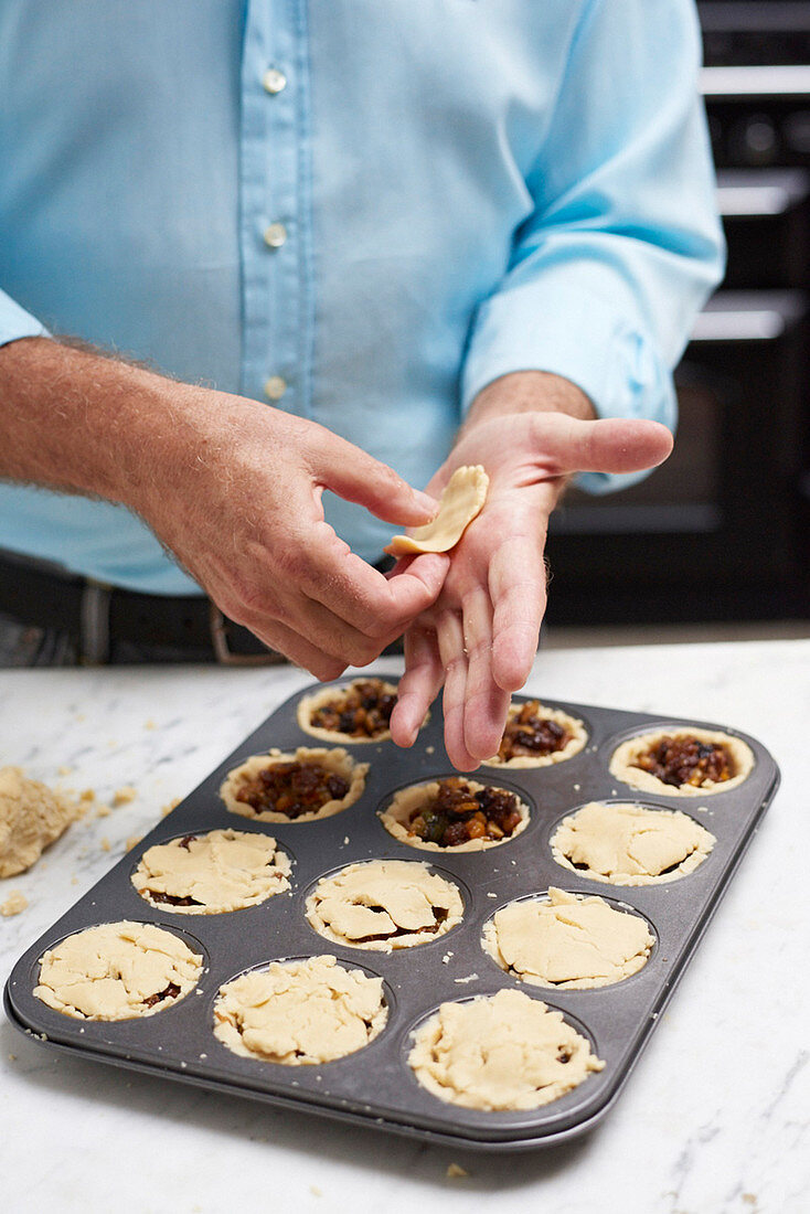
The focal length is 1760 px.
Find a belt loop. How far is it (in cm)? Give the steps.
Pixel: (95, 623)
Edges: (94, 666), (96, 582)
Size in the image = sqrt((96 - 94)**2 + (666 - 582)**2) = 84 px
True size ~ 4.9 cm
Distance from the camera = focal length * true size / size in the image = 1760 * 4.9 / 84 = 102.7 cm
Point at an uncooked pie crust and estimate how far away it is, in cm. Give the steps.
Pixel: (500, 1054)
Edges: (411, 1052), (603, 1064)
Size in the image = sqrt((603 - 411)**2 + (1064 - 1052)**2) = 192 px
True size ~ 7.4 cm
Distance from the camera = focal length * true size / size in the image = 1760 * 7.4 / 192 = 67.8 cm
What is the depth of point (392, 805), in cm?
85.3
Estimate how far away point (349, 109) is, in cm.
91.7
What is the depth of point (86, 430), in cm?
82.1
